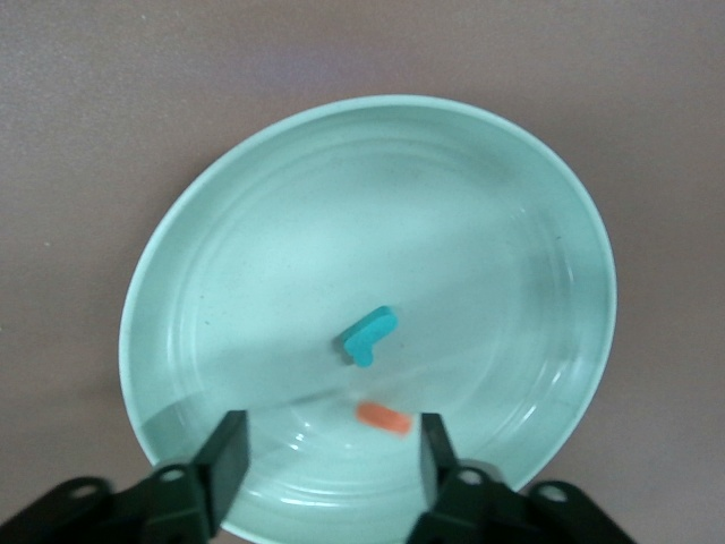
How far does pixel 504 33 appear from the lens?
17.2cm

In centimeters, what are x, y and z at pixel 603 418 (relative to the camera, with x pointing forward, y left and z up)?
(24.8, -13.5, -8.3)

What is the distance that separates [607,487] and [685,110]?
0.217m

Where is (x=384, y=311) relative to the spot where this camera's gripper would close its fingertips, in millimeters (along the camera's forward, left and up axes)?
(27, -19, 44)

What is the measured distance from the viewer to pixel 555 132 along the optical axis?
19.0 centimetres

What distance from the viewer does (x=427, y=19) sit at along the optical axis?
165 millimetres

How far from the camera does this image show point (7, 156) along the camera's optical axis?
15.0 cm

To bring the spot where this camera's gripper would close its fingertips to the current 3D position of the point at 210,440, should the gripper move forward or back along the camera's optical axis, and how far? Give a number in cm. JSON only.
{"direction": "back", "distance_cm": 3.1}

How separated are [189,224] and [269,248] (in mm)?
33

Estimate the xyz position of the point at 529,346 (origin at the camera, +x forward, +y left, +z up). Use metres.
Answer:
(0.209, -0.078, -0.035)

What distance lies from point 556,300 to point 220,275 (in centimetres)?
14.7

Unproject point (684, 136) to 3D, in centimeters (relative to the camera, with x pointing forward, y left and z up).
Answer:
(20.4, -15.0, 6.4)

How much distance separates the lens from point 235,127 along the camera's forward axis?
0.531 feet

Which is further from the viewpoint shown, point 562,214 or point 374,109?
point 562,214

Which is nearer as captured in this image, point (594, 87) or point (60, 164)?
point (60, 164)

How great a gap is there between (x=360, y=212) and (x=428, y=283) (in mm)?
45

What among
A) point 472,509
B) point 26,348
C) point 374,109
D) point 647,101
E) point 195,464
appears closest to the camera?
point 472,509

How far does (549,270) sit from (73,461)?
225mm

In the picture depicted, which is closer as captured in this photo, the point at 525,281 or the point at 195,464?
the point at 195,464

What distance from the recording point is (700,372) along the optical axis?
253 mm

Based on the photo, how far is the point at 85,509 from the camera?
0.100m

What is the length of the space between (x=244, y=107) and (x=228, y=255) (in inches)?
2.18

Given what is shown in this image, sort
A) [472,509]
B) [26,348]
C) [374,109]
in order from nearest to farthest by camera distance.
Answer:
[472,509]
[374,109]
[26,348]

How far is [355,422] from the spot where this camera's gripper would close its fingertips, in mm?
44

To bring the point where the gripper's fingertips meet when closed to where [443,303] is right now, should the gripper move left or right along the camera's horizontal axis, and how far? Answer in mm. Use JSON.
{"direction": "right", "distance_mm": 46}

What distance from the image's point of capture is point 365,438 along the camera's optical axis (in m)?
0.210

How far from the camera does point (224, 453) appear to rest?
13.0 cm
